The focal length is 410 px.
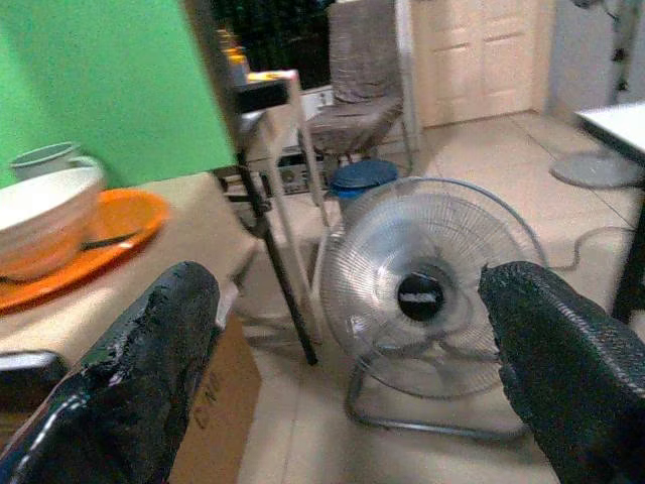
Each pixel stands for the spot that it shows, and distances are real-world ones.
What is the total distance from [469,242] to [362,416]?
45.7 centimetres

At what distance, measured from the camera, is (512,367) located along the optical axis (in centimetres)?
8.8

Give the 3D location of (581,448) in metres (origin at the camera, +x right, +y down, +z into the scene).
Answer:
(0.042, 0.034, 0.067)

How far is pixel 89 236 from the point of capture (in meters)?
0.422

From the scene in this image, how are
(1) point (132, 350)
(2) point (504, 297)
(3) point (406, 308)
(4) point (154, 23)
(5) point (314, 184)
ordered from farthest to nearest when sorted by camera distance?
(5) point (314, 184)
(3) point (406, 308)
(4) point (154, 23)
(2) point (504, 297)
(1) point (132, 350)

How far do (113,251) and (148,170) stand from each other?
0.820 feet

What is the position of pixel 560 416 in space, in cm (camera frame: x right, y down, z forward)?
(4.2, 3.2, 7.2)

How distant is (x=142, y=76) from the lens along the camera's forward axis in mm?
524

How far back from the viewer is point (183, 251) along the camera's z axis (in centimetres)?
44.8

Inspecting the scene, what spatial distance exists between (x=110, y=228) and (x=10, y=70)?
0.939 ft

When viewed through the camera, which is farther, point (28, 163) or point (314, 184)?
point (314, 184)

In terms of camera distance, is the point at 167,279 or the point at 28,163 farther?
the point at 28,163

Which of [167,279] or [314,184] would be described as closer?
[167,279]

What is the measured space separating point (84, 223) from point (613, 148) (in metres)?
0.539

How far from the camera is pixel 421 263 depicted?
31.12 inches

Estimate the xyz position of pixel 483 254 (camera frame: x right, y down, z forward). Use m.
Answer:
(0.291, 0.030, 0.742)

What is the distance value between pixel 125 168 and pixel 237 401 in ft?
1.902

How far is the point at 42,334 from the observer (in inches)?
12.15

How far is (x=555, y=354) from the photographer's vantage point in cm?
7.2

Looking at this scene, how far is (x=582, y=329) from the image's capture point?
0.220ft

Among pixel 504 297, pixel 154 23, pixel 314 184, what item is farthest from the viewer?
pixel 314 184

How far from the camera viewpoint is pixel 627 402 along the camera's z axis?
2.38 inches

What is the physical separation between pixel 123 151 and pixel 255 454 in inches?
27.91
